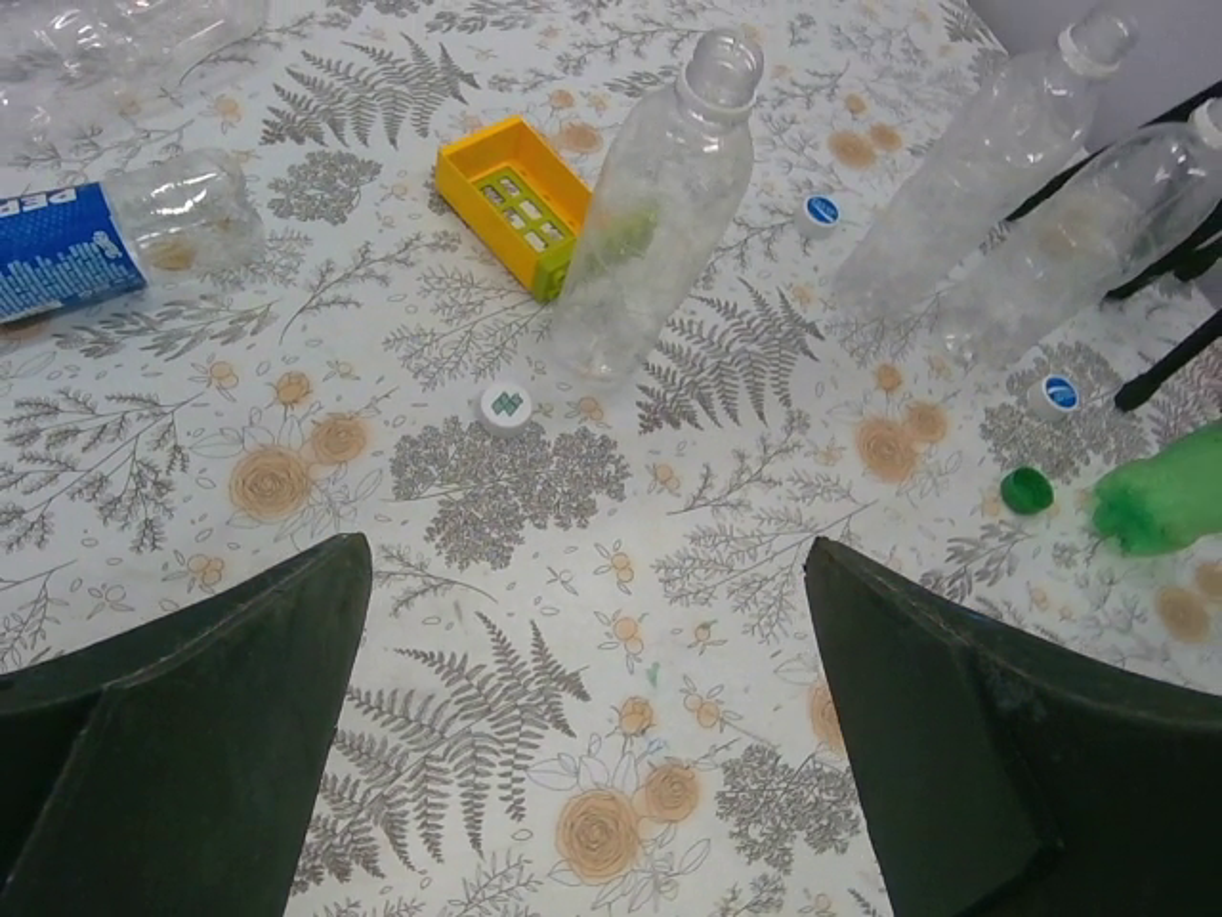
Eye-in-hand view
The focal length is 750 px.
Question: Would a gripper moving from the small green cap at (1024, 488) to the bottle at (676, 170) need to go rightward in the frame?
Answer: No

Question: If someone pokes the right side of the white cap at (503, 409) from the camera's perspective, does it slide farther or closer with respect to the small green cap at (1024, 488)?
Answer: Farther

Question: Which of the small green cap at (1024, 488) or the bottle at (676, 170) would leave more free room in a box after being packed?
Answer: The small green cap

